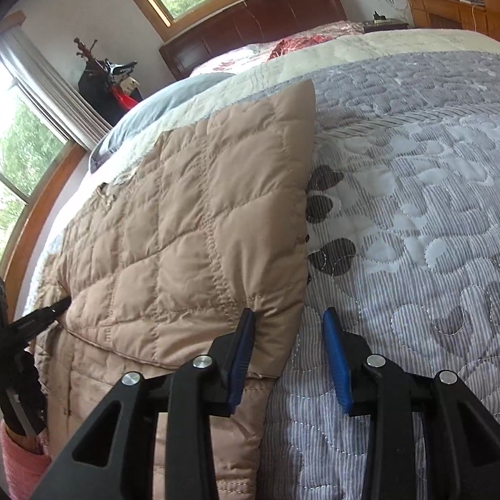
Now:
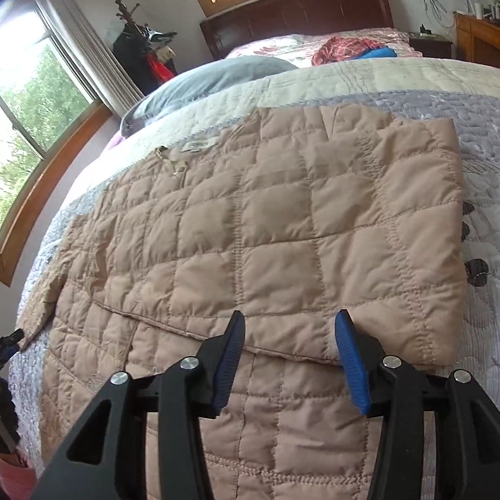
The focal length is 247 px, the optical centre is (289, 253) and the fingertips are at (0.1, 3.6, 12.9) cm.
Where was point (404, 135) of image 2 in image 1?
[241, 118]
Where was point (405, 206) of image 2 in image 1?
[222, 205]
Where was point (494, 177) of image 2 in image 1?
[383, 134]
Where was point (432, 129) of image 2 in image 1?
[275, 102]
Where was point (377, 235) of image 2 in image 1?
[197, 242]
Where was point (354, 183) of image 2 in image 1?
[182, 186]
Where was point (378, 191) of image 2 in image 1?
[203, 188]
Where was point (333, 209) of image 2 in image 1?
[168, 219]
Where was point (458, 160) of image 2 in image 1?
[304, 129]
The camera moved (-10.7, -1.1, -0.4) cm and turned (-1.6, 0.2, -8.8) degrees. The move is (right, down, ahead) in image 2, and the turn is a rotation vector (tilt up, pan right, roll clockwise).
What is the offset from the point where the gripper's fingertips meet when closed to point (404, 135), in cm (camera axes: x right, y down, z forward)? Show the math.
Match in image 1: (241, 118)
Lens distortion: too large to triangulate
Estimated depth ≈ 16.2 cm
Right of the camera ≈ 9.0 cm
Down from the camera ≈ -9.2 cm
From the fingertips = (right, down, depth) - fingertips = (9.0, -9.2, 16.2) - (0.1, 3.6, 12.9) = (8.9, -12.8, 3.3) cm
Between the fingers? no
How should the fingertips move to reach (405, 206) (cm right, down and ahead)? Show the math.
Match in image 1: (222, 205)
Lens distortion: too large to triangulate
Estimated depth ≈ 14.2 cm
Right of the camera ≈ 7.4 cm
Down from the camera ≈ -3.0 cm
From the fingertips = (right, down, depth) - fingertips = (7.4, -3.0, 14.2) - (0.1, 3.6, 12.9) = (7.3, -6.6, 1.3) cm
Between the fingers? no
